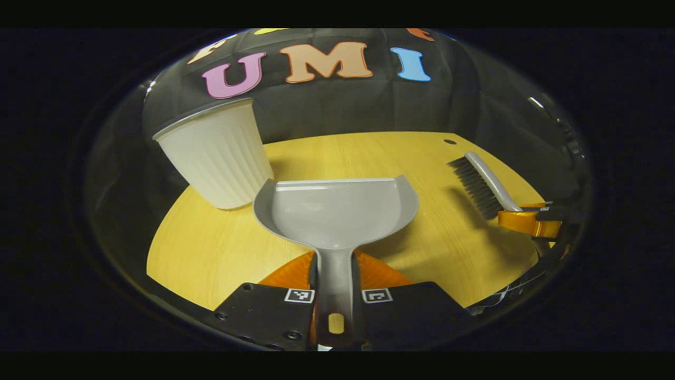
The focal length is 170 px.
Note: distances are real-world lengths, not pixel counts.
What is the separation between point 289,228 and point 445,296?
0.545ft

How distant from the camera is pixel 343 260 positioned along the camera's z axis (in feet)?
0.40

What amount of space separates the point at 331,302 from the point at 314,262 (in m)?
0.04

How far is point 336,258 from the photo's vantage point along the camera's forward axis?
0.12 metres

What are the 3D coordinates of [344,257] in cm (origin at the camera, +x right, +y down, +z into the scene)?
(0.5, 6.0, 12.4)

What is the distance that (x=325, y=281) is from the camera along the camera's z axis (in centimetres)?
10.4

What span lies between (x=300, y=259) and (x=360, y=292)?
0.187 feet

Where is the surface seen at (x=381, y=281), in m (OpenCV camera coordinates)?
(0.027, 0.062, 0.086)

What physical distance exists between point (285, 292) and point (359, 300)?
0.04m

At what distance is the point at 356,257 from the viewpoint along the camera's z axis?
0.12 metres

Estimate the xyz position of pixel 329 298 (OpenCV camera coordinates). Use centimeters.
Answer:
(-0.5, 8.3, 9.1)

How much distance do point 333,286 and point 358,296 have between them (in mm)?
37

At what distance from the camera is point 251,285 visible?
68 mm

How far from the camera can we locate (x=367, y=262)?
11.1 cm

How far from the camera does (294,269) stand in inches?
3.84

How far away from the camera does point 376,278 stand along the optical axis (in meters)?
0.09

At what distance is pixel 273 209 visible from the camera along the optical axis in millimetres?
196
